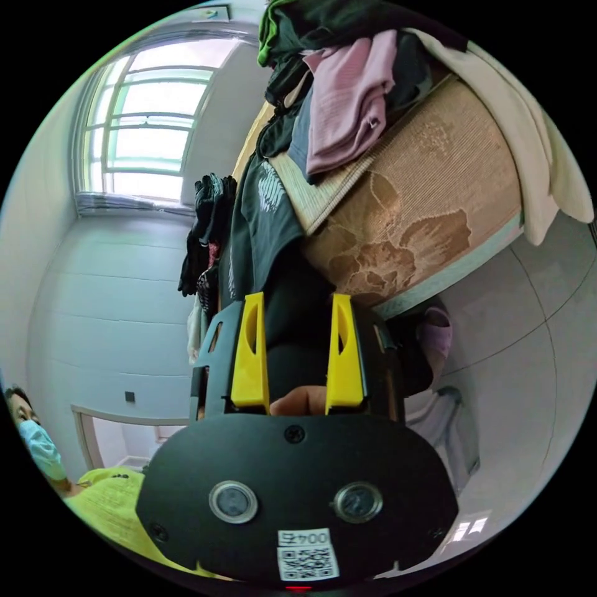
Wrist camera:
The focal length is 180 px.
Is the gap between the camera and the point at (166,188) smaller than 92 cm? Reply YES or NO.
NO
What's the camera depth reading for the point at (181,310)? Report lengths in cm. Number only.
188
Guess how far the point at (143,318) is from the lens. Report lengths in cm. Number only.
156
How much farther off is the point at (298,171) than the point at (448,254)? Report lengths in cm. Number only.
8
Where along the depth axis is the point at (151,323), counting from the camera? Report lengths in cm. Number only.
160
Depth reading at the point at (329,260)? Report lengths in cm. Number only.
21
